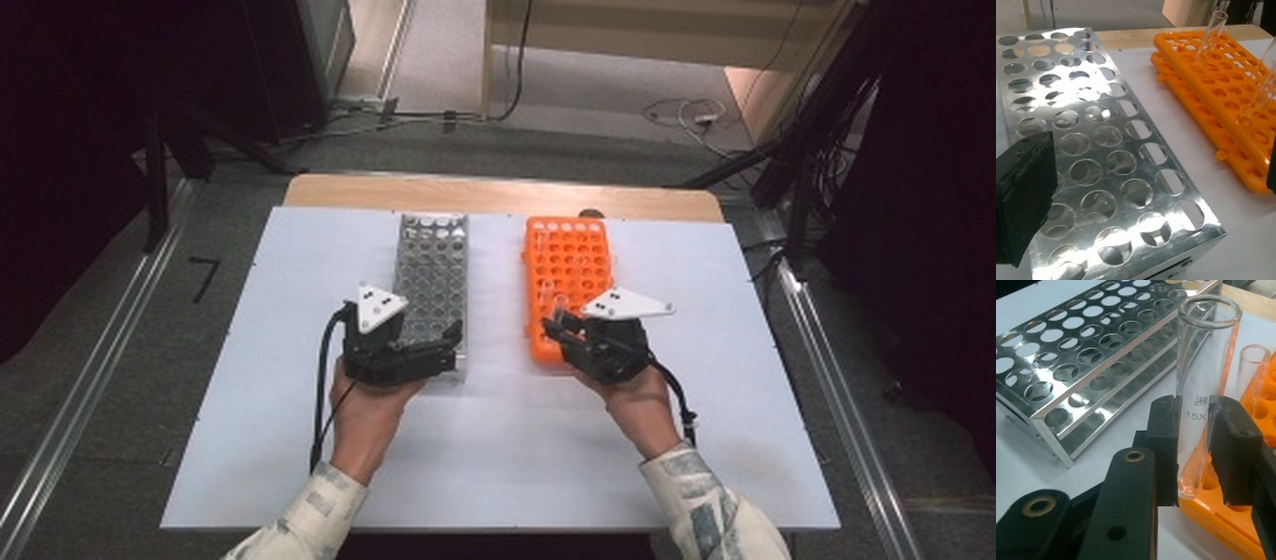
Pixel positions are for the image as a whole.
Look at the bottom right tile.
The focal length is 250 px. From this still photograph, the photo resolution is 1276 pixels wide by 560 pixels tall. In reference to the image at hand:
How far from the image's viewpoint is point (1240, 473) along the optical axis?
0.250 feet

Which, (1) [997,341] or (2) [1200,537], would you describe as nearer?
(2) [1200,537]

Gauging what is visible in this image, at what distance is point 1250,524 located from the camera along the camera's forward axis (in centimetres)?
13.3

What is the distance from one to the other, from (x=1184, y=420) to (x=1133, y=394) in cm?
17.0

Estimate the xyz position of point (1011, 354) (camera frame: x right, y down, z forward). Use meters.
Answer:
(-0.097, -0.052, 0.217)

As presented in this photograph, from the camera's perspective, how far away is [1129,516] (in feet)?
0.174

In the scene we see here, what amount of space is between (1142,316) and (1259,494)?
0.199 metres

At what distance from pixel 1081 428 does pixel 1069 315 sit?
0.106 metres

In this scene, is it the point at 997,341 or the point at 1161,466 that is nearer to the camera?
the point at 1161,466

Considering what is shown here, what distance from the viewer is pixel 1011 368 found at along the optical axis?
205 millimetres

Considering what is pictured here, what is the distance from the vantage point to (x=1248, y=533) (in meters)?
0.130

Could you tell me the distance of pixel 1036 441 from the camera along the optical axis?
24.5 cm

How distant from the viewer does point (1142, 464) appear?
0.070 metres

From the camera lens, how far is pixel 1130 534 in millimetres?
48

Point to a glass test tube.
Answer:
[1202,368]

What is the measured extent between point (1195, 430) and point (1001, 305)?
0.453 m

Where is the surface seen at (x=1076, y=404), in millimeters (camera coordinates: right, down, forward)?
(-46, -12, 210)

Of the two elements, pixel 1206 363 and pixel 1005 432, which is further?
pixel 1005 432
